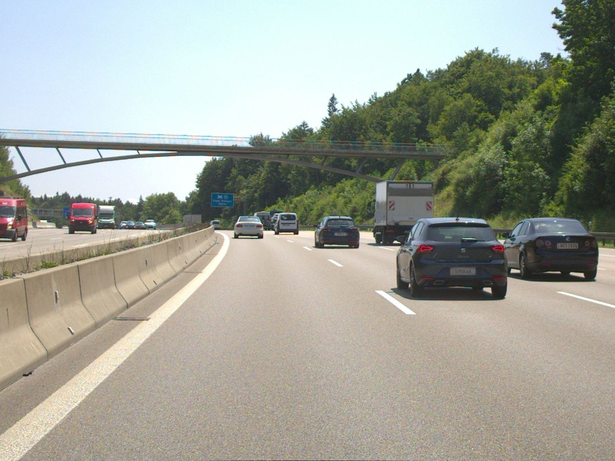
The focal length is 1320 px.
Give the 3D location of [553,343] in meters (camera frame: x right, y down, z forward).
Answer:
(2.88, 1.31, 15.44)

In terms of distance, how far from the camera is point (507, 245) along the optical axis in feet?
71.3

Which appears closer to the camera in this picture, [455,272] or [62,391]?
[62,391]

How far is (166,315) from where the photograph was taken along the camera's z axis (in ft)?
62.6

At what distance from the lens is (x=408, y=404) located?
10.5 metres

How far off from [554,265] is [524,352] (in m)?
14.9

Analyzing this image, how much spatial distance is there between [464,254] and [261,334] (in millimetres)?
6320

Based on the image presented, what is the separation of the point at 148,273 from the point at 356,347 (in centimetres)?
886

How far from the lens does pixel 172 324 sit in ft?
57.6

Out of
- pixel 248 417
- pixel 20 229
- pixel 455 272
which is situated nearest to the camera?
pixel 248 417

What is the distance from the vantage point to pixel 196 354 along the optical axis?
1411 cm

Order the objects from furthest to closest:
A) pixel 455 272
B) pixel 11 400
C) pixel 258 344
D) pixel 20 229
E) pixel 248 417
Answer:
1. pixel 20 229
2. pixel 455 272
3. pixel 258 344
4. pixel 11 400
5. pixel 248 417

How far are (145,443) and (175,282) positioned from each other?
18.3 m

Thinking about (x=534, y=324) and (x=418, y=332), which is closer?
(x=418, y=332)

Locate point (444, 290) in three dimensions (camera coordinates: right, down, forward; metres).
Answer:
(2.27, 0.99, 21.80)

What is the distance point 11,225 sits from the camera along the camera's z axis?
69.2 m

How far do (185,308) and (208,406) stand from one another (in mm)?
9911

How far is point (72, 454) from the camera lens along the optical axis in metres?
8.35

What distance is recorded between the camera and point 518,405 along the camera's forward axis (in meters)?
10.5

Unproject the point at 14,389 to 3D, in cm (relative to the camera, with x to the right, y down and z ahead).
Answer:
(-246, 132, 1102)

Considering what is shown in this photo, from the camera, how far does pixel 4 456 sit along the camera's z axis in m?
8.15

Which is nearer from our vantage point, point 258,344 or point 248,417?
point 248,417

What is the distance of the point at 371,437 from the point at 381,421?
0.64m
